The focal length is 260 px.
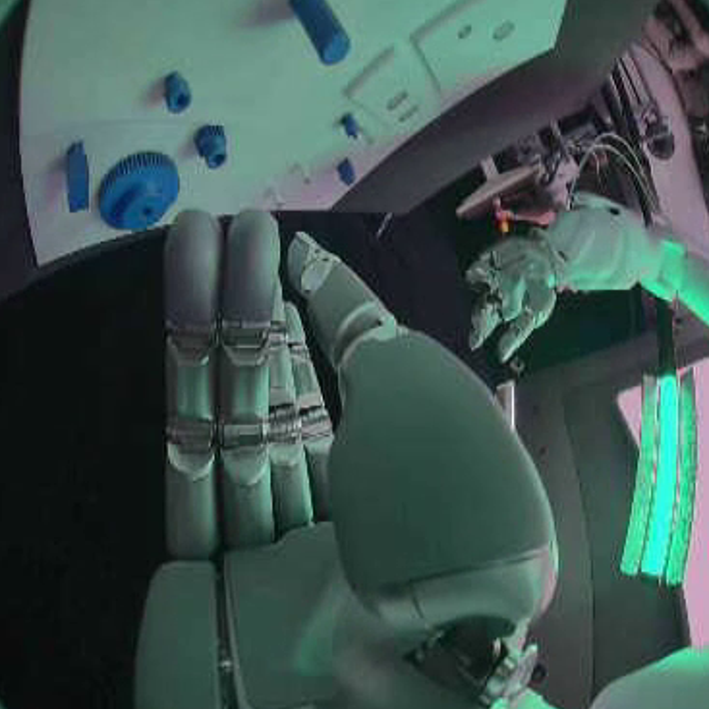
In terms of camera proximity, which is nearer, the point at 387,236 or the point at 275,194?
the point at 275,194

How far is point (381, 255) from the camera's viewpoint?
121.7 cm

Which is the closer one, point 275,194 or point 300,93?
point 300,93

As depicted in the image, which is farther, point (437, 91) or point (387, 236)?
point (387, 236)

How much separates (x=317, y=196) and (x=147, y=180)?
248 millimetres

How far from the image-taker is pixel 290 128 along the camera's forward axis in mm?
187

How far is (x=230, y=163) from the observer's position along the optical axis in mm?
182

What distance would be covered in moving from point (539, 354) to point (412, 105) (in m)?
3.02

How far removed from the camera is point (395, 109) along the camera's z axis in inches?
8.60

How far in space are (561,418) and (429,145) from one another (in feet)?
8.22

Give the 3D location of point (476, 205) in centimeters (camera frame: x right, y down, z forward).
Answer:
(82.4, -81.8, 154.9)

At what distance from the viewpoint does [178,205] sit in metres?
0.18

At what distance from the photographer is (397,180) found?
0.45 metres

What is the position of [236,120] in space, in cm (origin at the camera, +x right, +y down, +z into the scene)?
(-8.2, -13.1, 14.4)

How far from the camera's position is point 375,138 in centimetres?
27.2

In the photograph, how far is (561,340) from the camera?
2.30 metres

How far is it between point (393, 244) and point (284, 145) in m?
1.22
